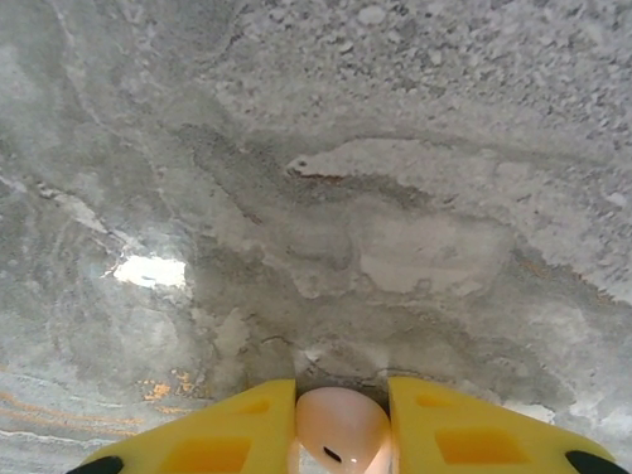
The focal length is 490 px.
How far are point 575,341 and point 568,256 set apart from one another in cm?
1.8

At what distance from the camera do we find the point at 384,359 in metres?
0.091

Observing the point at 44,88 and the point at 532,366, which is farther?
the point at 532,366

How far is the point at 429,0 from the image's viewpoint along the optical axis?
6.4 cm

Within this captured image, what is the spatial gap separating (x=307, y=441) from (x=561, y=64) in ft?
0.244

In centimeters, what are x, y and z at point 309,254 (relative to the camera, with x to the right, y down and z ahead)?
(-0.1, 0.3, 8.1)

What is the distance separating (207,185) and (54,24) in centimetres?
3.0

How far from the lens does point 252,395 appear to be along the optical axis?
85mm

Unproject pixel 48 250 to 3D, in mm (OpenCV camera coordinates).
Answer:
(-43, 2, 81)

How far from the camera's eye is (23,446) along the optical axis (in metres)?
0.101

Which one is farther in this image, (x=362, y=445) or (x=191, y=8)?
(x=362, y=445)

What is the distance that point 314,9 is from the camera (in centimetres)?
6.5

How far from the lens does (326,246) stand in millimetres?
80

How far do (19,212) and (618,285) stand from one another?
0.100m

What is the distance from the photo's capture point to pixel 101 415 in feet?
0.319

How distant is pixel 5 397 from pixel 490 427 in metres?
0.087

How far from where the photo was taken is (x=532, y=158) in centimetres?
7.3

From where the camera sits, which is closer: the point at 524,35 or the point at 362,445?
the point at 524,35

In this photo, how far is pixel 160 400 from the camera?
3.76 inches

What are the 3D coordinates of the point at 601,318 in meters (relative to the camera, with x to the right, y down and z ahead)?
(0.051, 0.015, 0.086)

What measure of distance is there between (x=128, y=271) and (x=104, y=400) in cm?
2.9
